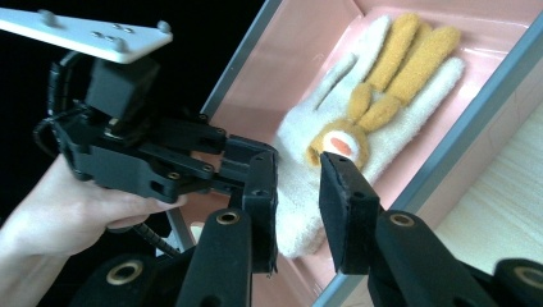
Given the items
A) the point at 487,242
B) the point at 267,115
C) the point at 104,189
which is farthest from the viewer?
the point at 267,115

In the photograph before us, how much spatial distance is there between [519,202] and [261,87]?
0.677 feet

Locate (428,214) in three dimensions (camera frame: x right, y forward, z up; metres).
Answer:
(0.087, 0.152, -0.033)

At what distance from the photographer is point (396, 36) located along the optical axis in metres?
0.20

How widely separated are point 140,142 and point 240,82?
111 millimetres

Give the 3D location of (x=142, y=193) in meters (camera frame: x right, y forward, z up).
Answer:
(-0.079, 0.172, -0.024)

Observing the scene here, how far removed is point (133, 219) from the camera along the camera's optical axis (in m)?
0.22

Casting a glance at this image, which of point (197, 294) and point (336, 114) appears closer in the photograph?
point (197, 294)

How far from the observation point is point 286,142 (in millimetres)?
228

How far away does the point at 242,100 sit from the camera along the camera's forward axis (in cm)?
26.3

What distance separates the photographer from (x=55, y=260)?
210 millimetres

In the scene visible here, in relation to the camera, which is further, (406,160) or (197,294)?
(406,160)

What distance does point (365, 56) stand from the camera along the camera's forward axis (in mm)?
214

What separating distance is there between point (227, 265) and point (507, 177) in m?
0.18

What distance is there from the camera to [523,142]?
160 millimetres

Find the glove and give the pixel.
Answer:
[333, 146]

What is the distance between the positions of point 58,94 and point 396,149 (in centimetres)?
20.8

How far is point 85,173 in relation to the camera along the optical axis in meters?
0.17
